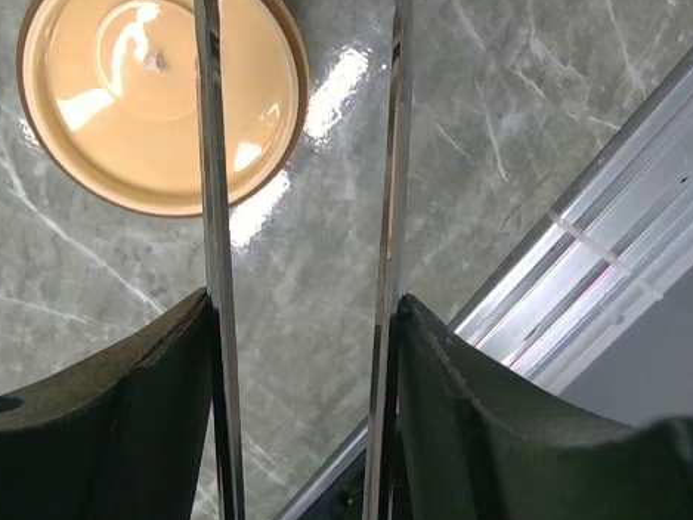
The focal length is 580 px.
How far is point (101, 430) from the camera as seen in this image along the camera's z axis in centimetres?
7.3

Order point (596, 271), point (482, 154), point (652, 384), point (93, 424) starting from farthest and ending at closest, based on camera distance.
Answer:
point (652, 384) > point (596, 271) > point (482, 154) > point (93, 424)

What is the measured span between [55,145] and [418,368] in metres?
0.188

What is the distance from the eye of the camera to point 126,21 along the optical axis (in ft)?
0.689

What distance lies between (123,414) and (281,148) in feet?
0.573

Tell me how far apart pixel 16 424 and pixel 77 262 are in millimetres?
229

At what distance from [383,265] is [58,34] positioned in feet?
0.571

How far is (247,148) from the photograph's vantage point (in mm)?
245

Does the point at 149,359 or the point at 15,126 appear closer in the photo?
the point at 149,359

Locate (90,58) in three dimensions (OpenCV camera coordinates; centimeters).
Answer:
(-9.8, -7.8, 21.6)

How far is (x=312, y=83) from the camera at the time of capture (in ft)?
0.801

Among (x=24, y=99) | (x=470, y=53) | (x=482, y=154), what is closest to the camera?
(x=24, y=99)

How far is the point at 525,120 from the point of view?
267 millimetres

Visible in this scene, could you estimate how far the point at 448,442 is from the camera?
8.2 cm

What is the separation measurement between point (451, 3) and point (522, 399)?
7.78 inches

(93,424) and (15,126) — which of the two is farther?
(15,126)

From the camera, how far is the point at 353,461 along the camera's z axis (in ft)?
1.212

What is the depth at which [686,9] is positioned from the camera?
250 mm

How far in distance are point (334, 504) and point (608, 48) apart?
11.89 inches

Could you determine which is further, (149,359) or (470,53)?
(470,53)

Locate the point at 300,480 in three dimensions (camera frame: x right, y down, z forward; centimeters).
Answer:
(-3.0, 14.1, 37.5)

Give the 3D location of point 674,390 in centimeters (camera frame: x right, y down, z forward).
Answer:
(20.8, 8.3, 37.4)

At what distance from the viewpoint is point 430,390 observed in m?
0.096
